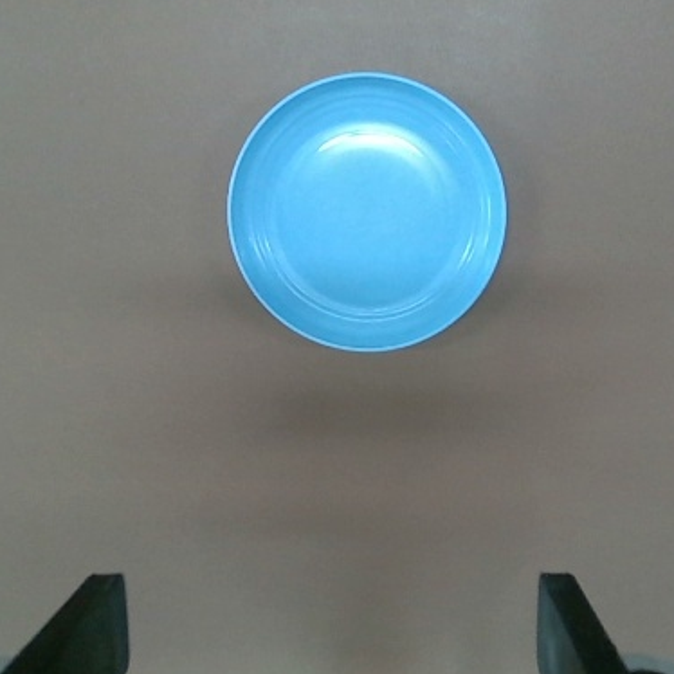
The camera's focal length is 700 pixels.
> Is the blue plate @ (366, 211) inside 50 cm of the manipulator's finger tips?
Yep
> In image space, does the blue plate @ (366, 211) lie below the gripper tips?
Nope
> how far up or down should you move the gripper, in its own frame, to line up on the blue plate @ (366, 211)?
11.4 cm up
